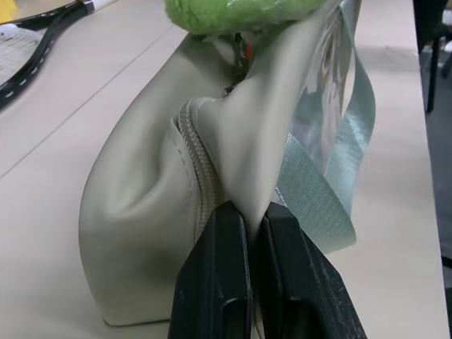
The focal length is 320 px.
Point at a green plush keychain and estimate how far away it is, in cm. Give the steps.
Pixel: (203, 15)
Opposite edges: (169, 15), (304, 15)
Size in the image = 304 - 169 = 135 px
True size ≈ 5.3 cm
Depth = focal length · true size / size in the image = 320 · 5.3 / 135 = 12.6 cm
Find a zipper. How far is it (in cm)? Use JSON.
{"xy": [210, 187], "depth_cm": 10.2}
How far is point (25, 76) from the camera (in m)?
0.393
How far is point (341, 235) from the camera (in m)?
0.139
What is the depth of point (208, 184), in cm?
10.2
